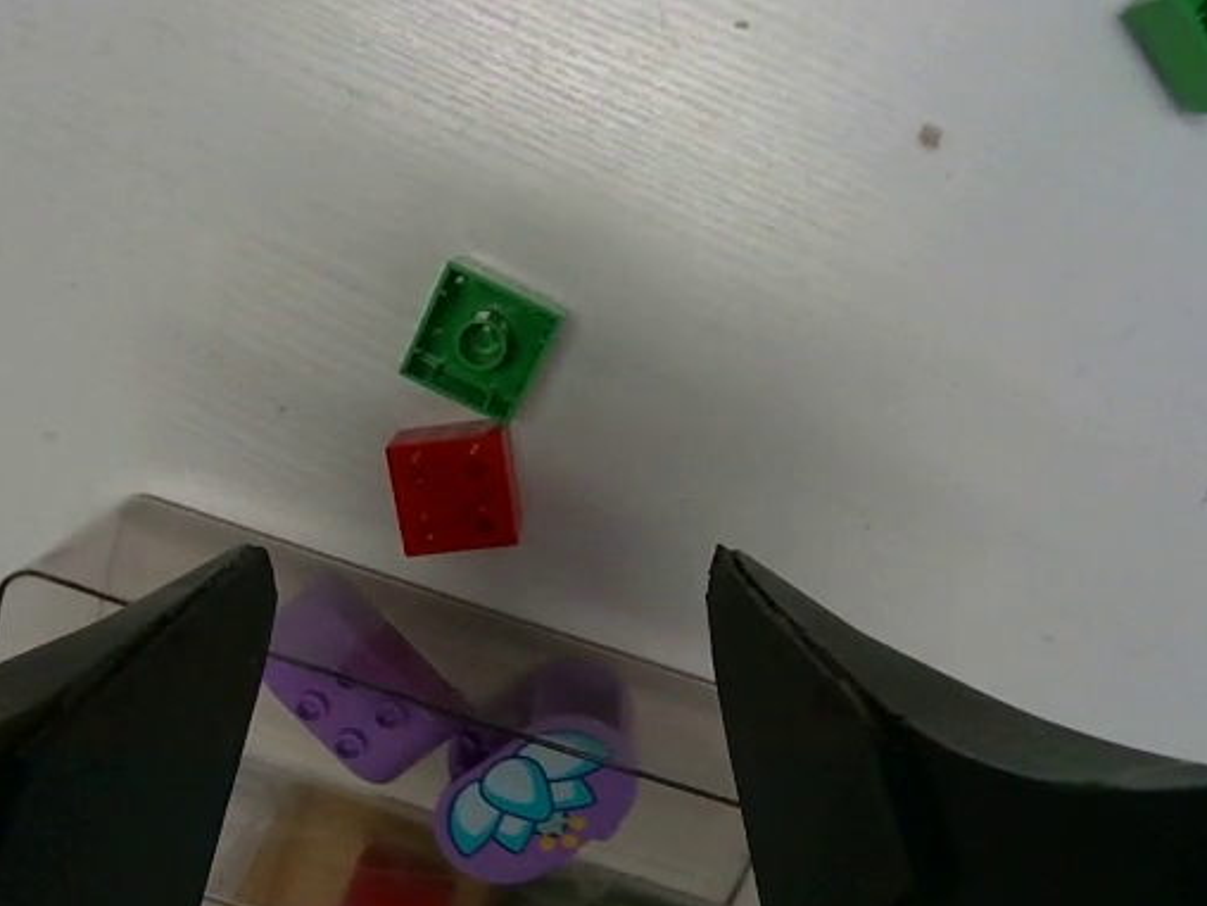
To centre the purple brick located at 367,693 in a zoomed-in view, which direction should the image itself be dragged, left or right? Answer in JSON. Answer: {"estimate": "right"}
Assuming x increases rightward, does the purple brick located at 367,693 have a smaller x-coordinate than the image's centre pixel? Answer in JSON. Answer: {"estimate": "yes"}
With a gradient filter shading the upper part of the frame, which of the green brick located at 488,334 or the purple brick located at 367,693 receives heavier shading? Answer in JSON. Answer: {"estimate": "the green brick"}
